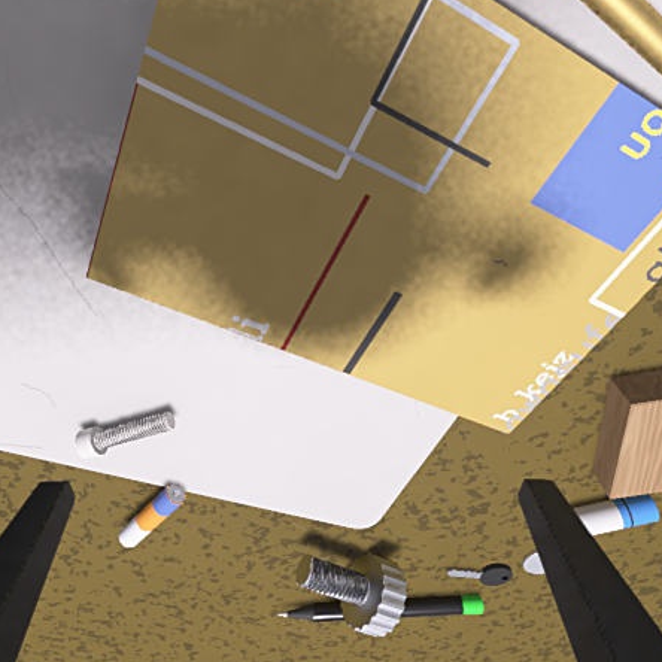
Q: How far off is pixel column 352, row 200 from whoever took this picture?
A: 158 millimetres.
Q: Need to know if the battery @ column 152, row 515 is further from the camera than the screwdriver @ column 606, row 0.
A: Yes.
Q: I'd like to know which is nearer the camera: the block @ column 643, row 431 or the key @ column 485, row 574.
A: The block.
Q: As seen in the photo, which lies farther from the camera: the book @ column 389, row 173 or the bolt @ column 118, row 434?
A: The bolt.
Q: Work out how far pixel column 227, row 571 is from the camera's viewpoint.
A: 285 millimetres.
Q: How far is pixel column 631, row 93 from me, looking through this camera?
A: 147 millimetres.
Q: Compute the depth of pixel column 321, row 187 in camera coordinates.
A: 156 millimetres.
